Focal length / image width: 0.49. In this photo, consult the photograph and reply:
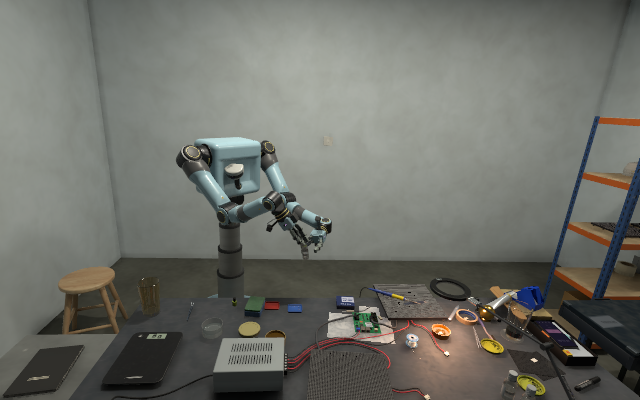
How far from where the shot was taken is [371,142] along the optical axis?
3.088m

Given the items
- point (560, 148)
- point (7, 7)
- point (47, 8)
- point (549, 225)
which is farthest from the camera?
point (549, 225)

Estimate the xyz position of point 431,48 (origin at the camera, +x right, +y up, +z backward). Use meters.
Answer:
(1.002, 1.361, -2.890)

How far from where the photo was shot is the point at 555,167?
3.330 metres

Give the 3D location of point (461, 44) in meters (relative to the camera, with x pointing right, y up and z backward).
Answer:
(1.276, 1.403, -2.902)

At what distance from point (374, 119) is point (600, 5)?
226.0 cm

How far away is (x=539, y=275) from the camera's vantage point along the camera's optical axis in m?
3.341

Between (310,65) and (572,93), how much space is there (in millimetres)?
2553

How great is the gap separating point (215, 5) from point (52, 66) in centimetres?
127.1

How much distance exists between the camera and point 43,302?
2195 millimetres

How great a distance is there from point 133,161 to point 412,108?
2.631 m

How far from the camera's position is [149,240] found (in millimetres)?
3178

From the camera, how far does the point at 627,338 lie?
1574mm

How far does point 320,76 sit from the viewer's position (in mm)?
2877

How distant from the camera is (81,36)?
250.8 centimetres

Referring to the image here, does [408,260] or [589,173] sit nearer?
[589,173]

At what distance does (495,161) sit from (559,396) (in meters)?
2.679

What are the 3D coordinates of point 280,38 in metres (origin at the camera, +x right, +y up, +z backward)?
(-0.339, 1.386, -2.761)

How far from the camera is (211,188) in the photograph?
1519mm

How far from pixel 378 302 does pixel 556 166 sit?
301.2 cm

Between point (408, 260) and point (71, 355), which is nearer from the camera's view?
point (71, 355)

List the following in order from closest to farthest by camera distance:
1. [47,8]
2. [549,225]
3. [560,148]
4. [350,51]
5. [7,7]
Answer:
[7,7]
[47,8]
[350,51]
[560,148]
[549,225]
